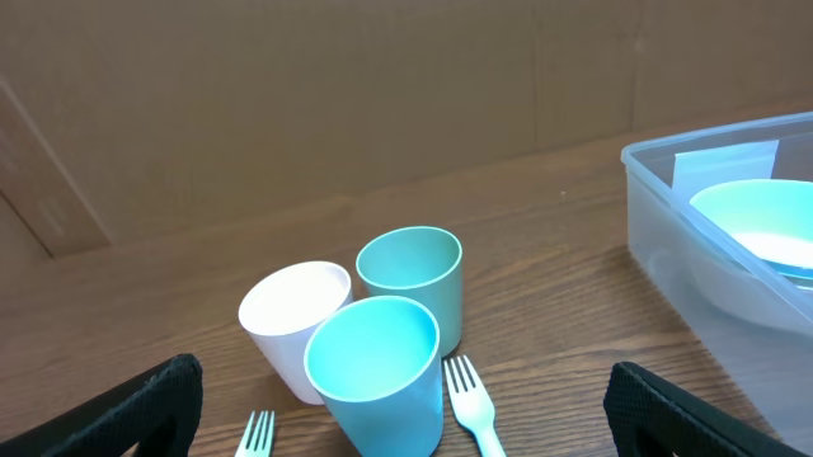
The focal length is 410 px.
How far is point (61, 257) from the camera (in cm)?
62.2
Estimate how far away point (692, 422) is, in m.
0.068
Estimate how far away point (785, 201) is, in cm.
32.0
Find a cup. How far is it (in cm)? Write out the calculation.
Location: (292, 300)
Endpoints: (276, 370), (307, 262)
Apparent size = sqrt((307 - 276)**2 + (370 - 262)**2) = 112 px
True size ~ 7.7 cm
Distance = focal length * true size / apparent size = 410 * 7.7 / 112 = 28.2 cm
